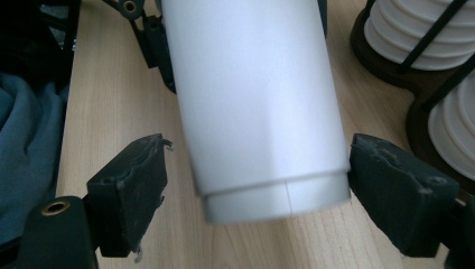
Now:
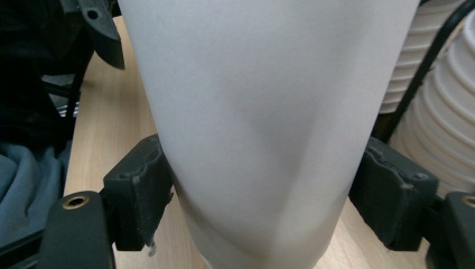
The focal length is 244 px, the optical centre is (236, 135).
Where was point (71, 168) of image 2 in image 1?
[72, 107]
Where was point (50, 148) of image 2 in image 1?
[51, 83]
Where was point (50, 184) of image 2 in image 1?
[51, 122]
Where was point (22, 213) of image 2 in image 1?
[21, 150]
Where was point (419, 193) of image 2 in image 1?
on the gripper
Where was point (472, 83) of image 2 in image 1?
out of view
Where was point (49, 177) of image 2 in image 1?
[50, 115]
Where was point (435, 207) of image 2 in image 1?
on the gripper
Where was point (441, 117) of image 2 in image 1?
out of view
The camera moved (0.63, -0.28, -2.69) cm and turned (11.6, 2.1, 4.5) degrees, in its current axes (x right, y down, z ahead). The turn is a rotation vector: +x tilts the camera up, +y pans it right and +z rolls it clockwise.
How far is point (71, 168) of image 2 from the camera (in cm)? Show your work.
In image 1: (72, 107)
Lens distortion: small
Without the rotation = (72, 107) rotated by (-11.6, -2.1, -4.5) degrees = (58, 170)
Parallax in x = 58 - 71 = -13 px
Pixels from centre = 58 - 236 = -178 px
Depth = (focal length * move right - pixels from centre * move ahead) / parallax = (244 * 0.63 - (-178) * (-2.69)) / (-13) = (153.72 - 478.82) / (-13) = -325.1 / (-13) = 25.0 cm
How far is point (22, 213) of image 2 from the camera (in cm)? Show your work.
In image 1: (21, 150)
Lens distortion: small
Without the rotation = (21, 150) rotated by (-11.6, -2.1, -4.5) degrees = (-1, 221)
Parallax in x = -1 - 22 = -23 px
Pixels from centre = -1 - 236 = -237 px
Depth = (focal length * move right - pixels from centre * move ahead) / parallax = (244 * 0.63 - (-237) * (-2.69)) / (-23) = (153.72 - 637.53) / (-23) = -483.81 / (-23) = 21.0 cm
